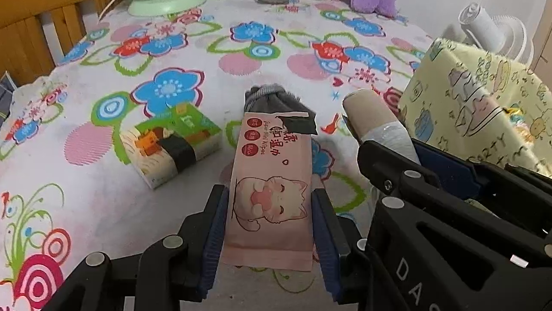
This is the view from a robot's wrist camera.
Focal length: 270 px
Query: In camera depth, does carrying the flower-printed cloth at (60, 193) to the pink tissue pack take it farther from the lens or closer to the lens? Format: JSON
Result: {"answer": "closer"}
Query: With the gripper fingers opening to 7 centimeters, is the pink tissue pack narrow enough to fit between them? Format: JSON
Result: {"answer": true}
Query: On the image's horizontal axis, does the flower-printed cloth at (60, 193) fall left or right of the pink tissue pack? Format: JSON
Result: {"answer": "left"}
